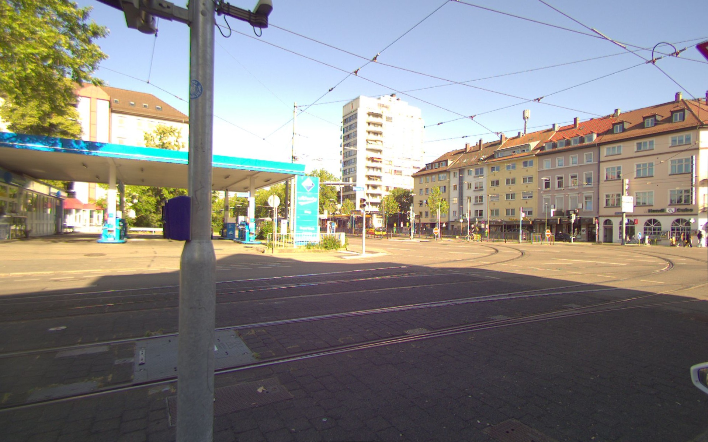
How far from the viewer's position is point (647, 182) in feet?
162

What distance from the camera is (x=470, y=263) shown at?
13.2 meters

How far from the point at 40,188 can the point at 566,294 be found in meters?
37.2

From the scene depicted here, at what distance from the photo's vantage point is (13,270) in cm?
1103

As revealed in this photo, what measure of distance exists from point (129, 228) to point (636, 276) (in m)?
48.0

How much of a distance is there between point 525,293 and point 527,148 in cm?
6508

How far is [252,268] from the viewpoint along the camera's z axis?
11150mm

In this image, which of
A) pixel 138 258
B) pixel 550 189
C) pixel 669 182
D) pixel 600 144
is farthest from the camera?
pixel 550 189

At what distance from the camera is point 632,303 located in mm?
6586

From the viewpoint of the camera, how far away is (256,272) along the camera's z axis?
1007 centimetres

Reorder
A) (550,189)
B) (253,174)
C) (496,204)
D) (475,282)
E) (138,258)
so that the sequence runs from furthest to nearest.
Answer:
(496,204) → (550,189) → (253,174) → (138,258) → (475,282)

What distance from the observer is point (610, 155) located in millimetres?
53401

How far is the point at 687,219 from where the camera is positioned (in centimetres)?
4560

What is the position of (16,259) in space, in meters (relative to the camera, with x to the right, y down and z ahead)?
(-11.99, 1.20, 12.78)

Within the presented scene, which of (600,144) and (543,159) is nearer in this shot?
(600,144)

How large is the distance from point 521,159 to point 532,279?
63.6 meters

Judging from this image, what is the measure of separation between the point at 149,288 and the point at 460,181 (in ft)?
251

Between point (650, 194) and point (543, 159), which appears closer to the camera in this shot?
point (650, 194)

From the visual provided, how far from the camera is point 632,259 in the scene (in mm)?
15763

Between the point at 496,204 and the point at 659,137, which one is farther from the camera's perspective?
the point at 496,204

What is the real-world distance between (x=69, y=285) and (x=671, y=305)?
39.2 ft

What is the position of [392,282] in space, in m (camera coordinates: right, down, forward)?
(0.84, 1.33, 8.51)

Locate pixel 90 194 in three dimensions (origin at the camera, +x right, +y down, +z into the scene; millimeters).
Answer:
(-35285, -3756, 48206)
